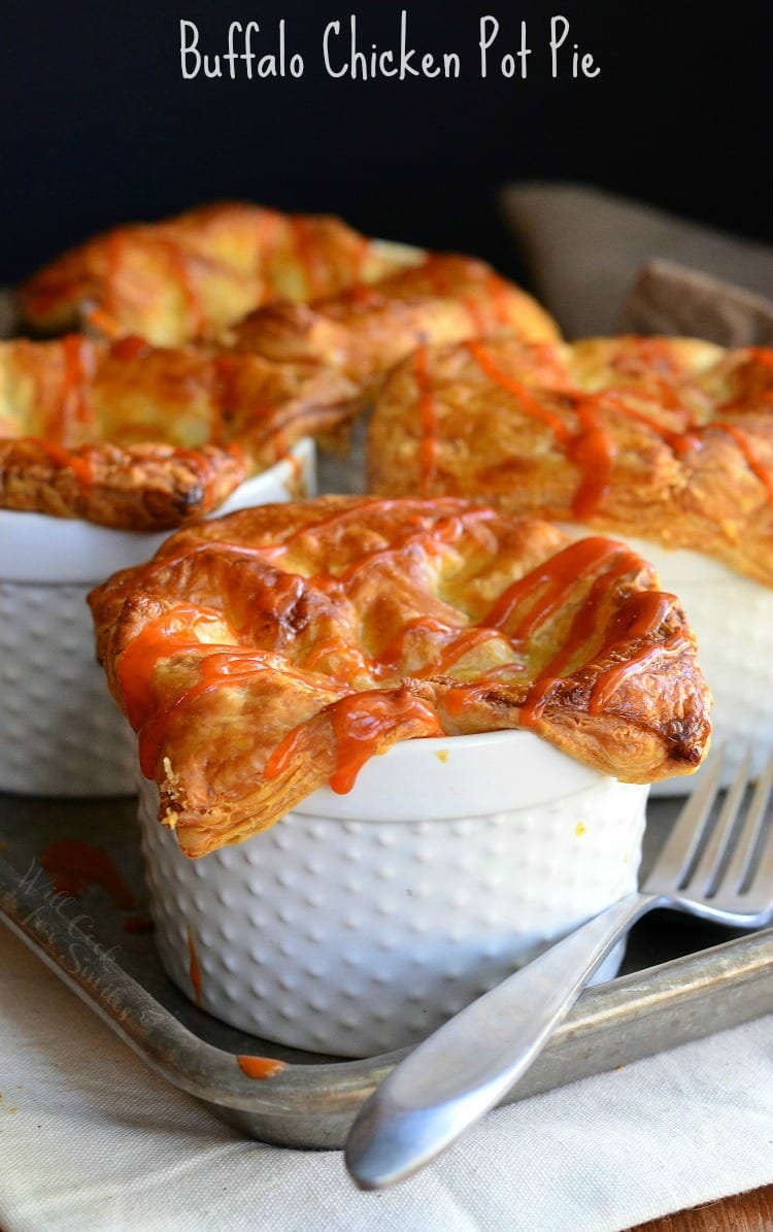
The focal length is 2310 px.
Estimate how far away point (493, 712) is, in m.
0.455
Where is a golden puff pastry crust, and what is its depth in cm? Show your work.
Position in the image: (385, 650)
Opposite edges: (105, 664), (691, 639)
Size in the image = sqrt((691 - 105)**2 + (664 - 639)**2) = 587 px
Actual size ~ 12.2 cm
Depth = focal length * actual size / size in the image = 2310 * 12.2 / 587 = 48.0 cm
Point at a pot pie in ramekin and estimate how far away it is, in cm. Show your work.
Position in the image: (419, 817)
Opposite edges: (149, 871), (681, 610)
Size in the image = sqrt((681 - 149)**2 + (871 - 610)**2) = 593 px
Actual size ~ 12.0 cm
Depth = focal length * actual size / size in the image = 2310 * 12.0 / 593 = 46.7 cm
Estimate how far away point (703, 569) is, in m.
0.555
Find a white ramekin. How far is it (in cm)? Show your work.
Position in the image: (395, 891)
Opposite edges: (166, 965), (643, 809)
Size in the image = sqrt((643 - 166)**2 + (965 - 809)**2) = 502 px
Actual size ~ 10.1 cm
Depth = focal length * actual size / size in the image = 2310 * 10.1 / 502 = 46.5 cm
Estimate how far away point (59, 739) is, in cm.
56.5
